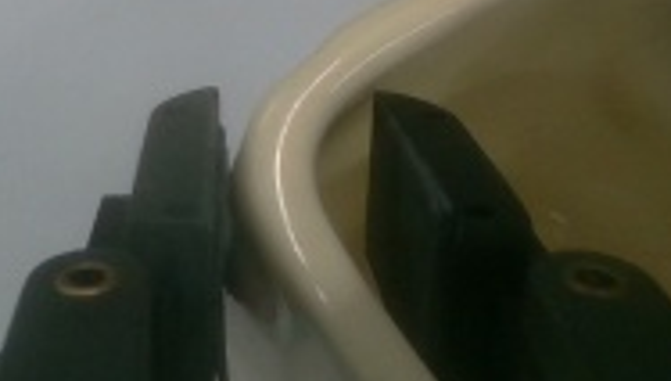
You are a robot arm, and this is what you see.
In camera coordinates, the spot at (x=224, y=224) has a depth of 3.2 in.
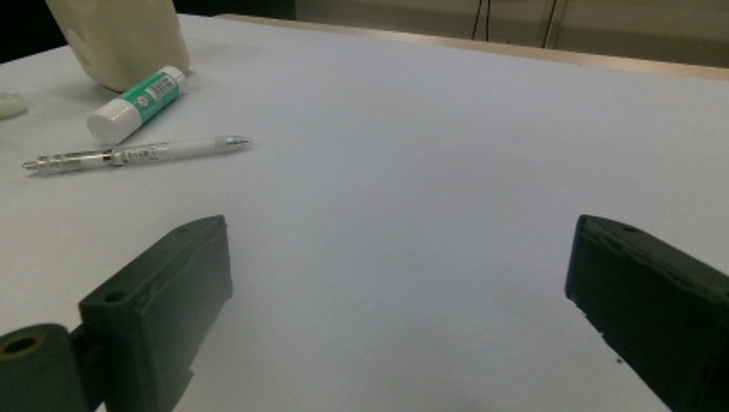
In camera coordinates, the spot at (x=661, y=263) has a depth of 2.4 in.
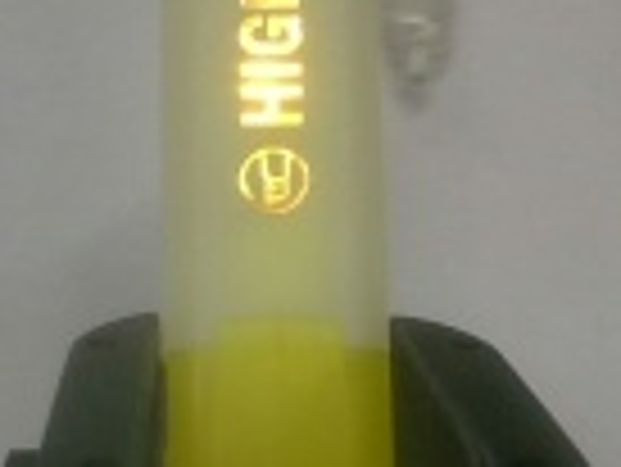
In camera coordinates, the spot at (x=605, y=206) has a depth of 8.3 in.
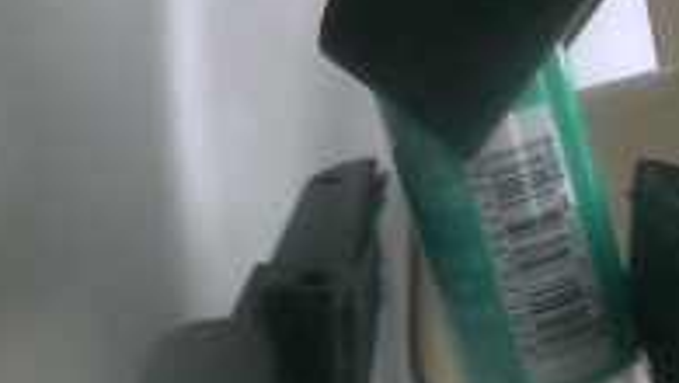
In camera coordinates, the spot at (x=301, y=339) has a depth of 2.8 in.
